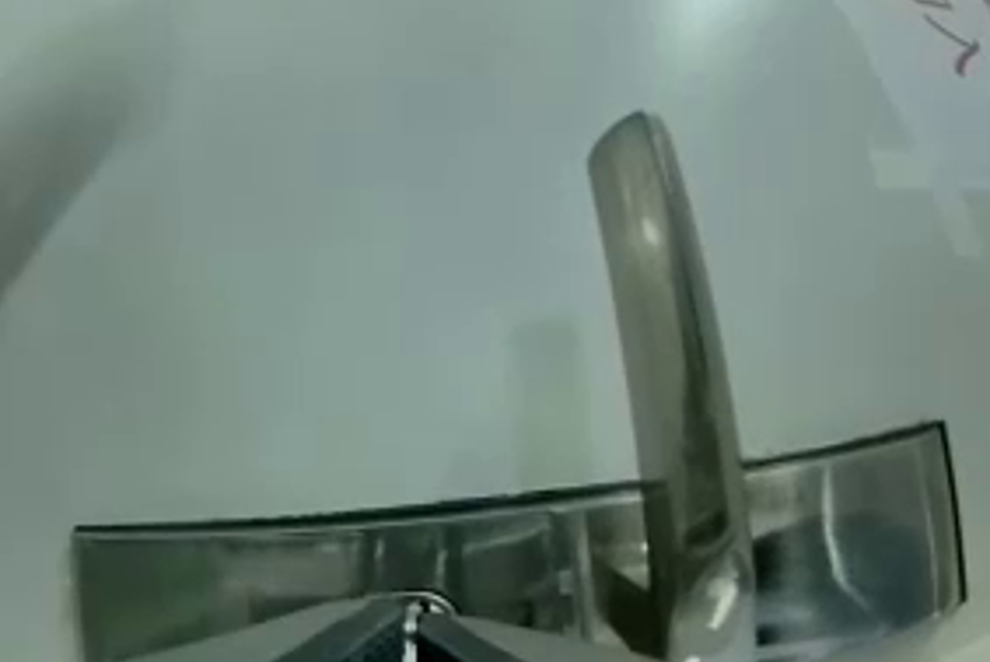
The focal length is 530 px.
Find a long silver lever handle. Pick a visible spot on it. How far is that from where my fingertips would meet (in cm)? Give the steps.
Where the fingertips would meet: pixel (398, 600), depth ~ 10.7 cm
Long silver lever handle: pixel (659, 373), depth ~ 10.7 cm
Ahead = object depth - fingertip depth = 10.7 - 10.7 = 0.0 cm
Right of the fingertips ~ 5.5 cm
Down from the fingertips ~ -4.8 cm
Total distance = sqrt(ahead**2 + right**2 + down**2) = sqrt(0.0**2 + 5.5**2 + (-4.8)**2) = 7.3 cm
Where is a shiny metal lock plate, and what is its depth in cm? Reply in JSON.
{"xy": [362, 558], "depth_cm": 15.9}
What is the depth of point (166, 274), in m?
0.20
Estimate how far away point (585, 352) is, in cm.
17.6
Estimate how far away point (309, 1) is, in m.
0.23
